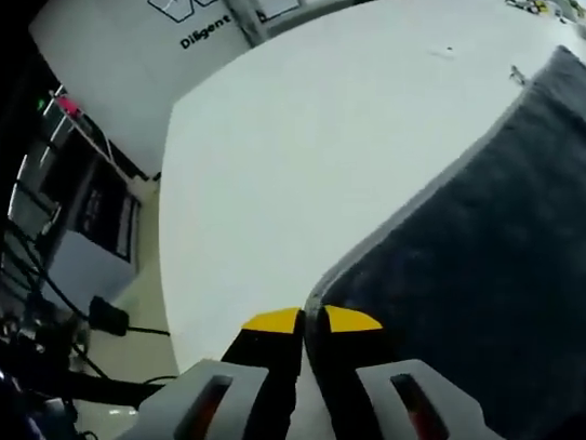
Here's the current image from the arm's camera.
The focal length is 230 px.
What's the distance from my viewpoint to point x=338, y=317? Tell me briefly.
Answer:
9 cm, roughly.
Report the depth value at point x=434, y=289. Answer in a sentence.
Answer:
It's roughly 10 cm from the lens.
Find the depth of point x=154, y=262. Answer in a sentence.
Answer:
I'd say 149 cm.
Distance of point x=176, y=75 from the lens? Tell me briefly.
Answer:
164 cm from the camera.
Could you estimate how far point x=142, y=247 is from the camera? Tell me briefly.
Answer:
Around 165 cm.
